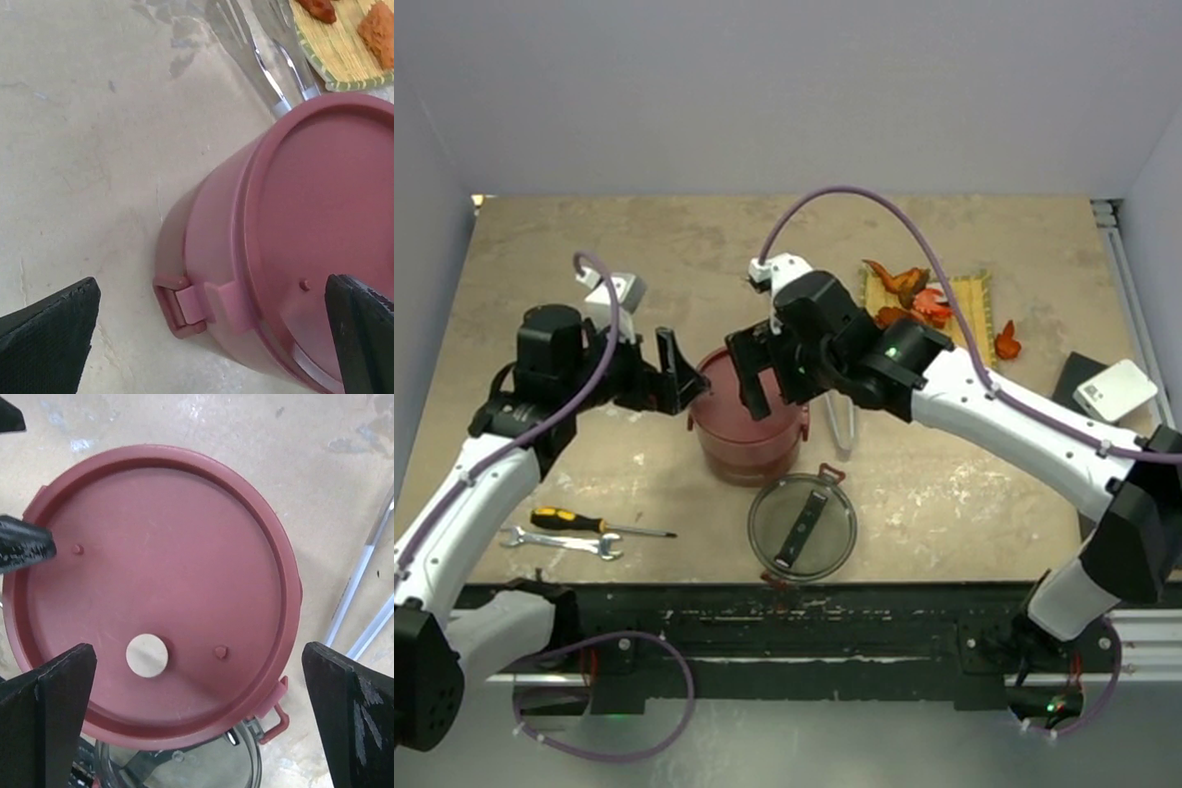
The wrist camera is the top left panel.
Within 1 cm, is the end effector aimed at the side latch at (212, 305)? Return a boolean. False
